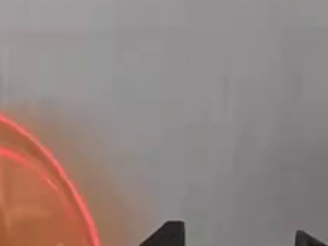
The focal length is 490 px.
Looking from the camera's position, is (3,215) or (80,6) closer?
(80,6)

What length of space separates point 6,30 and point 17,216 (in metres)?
0.086

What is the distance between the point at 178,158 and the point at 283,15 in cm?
6.3

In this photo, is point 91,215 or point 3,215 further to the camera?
point 3,215

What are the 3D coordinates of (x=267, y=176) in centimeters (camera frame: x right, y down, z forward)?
(3.5, 1.8, 16.4)

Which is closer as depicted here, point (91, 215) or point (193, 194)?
point (193, 194)

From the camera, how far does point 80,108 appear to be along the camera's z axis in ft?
0.676

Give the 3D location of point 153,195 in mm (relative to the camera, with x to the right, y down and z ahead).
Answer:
(-4, 28, 188)

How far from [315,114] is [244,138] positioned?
26 mm

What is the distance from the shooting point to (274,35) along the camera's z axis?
163mm

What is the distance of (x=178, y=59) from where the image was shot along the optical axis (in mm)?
182

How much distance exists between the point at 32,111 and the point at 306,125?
12.3cm

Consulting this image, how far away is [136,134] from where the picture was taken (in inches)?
7.53

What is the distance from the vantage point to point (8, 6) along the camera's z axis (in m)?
0.229

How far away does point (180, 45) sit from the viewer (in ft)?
0.597

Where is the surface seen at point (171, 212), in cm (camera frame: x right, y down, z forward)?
(0.3, 3.4, 18.3)

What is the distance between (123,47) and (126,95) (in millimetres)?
19

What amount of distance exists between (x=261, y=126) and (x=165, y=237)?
8.1 cm

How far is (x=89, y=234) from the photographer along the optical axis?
20.3 centimetres

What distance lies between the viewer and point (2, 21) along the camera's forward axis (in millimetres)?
231

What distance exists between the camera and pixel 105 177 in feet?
0.653

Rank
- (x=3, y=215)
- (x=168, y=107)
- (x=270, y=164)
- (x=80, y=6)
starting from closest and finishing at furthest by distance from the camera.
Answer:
(x=270, y=164), (x=168, y=107), (x=80, y=6), (x=3, y=215)

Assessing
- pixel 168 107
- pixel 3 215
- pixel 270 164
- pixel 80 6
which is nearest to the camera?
pixel 270 164
